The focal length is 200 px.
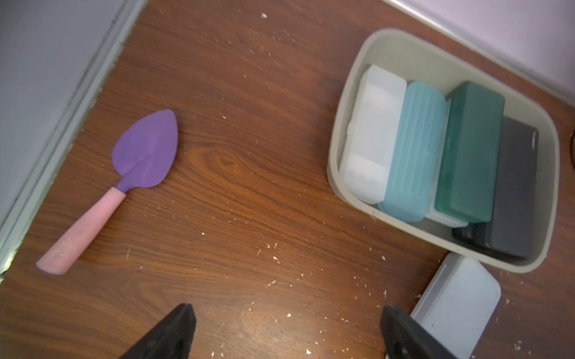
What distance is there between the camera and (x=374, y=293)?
0.995 ft

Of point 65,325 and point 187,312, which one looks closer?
point 187,312

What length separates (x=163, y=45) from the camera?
30.0 cm

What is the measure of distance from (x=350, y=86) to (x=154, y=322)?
38.1 cm

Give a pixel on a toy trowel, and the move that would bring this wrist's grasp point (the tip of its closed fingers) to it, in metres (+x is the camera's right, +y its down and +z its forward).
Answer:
(144,152), offset (-0.191, -0.097, 0.174)

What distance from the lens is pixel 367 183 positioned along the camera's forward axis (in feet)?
0.964

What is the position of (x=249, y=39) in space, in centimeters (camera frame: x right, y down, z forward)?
(-6.1, -22.6, 32.4)

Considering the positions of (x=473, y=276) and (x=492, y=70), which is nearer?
(x=473, y=276)

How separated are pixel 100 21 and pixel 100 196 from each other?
23.7 centimetres

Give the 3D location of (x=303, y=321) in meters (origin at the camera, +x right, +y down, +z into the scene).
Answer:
(0.023, 0.172, 0.281)

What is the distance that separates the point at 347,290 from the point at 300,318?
77 mm

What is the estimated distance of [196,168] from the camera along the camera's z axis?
11.18 inches

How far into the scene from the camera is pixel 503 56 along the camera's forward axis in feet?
1.349

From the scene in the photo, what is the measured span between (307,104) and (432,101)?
0.209 m

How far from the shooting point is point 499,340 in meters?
0.330

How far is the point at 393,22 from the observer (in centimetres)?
37.8

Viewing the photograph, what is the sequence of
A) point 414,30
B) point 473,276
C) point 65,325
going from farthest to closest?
point 414,30, point 473,276, point 65,325

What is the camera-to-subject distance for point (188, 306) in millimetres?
89
